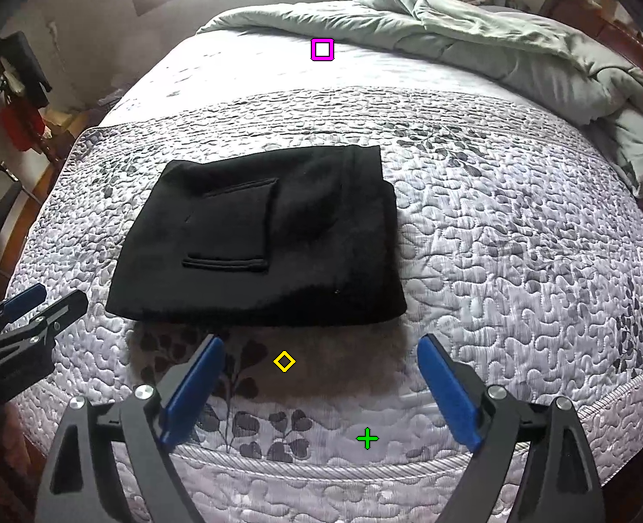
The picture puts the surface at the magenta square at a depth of 25.5 in.
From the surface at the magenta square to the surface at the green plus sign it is 36.9 in.
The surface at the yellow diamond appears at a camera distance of 8.9 in.
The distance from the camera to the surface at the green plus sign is 7.6 in.
